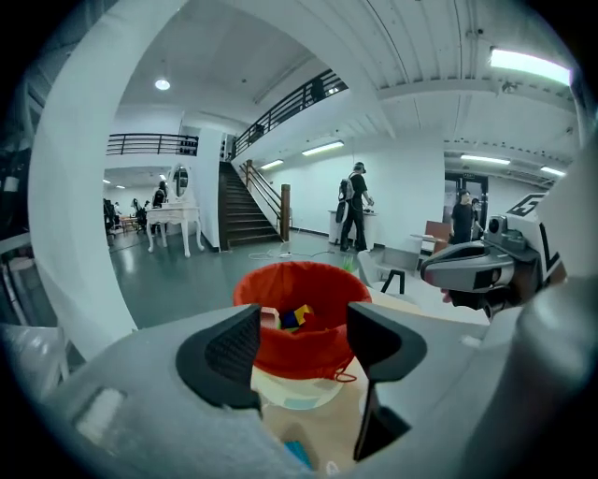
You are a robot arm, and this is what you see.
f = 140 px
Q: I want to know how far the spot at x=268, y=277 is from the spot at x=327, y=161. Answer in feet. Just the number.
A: 13.3
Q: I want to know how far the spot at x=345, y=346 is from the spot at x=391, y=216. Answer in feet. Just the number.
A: 10.5
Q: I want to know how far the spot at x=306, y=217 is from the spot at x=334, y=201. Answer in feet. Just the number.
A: 3.7
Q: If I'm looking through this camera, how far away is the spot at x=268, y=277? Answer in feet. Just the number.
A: 0.8
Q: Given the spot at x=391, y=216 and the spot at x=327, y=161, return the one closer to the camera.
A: spot at x=391, y=216
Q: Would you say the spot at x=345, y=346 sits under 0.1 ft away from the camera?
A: no
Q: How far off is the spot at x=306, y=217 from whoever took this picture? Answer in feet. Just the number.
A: 14.5
